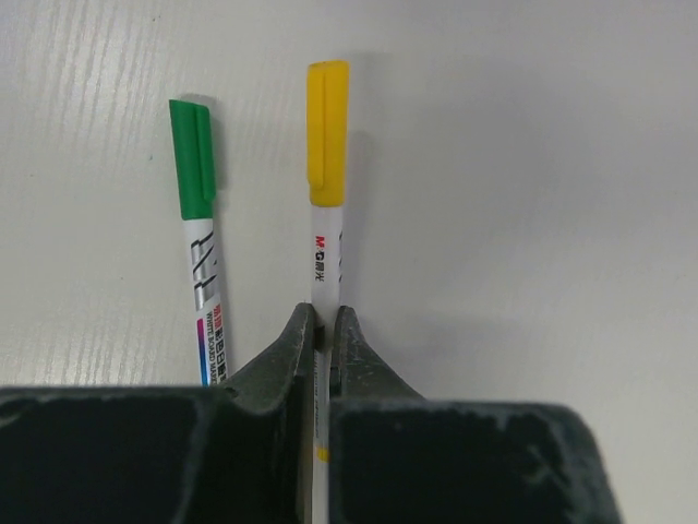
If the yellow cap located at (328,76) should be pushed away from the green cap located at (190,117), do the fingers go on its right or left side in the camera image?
left
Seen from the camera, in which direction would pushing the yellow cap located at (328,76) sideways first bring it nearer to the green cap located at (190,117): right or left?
left
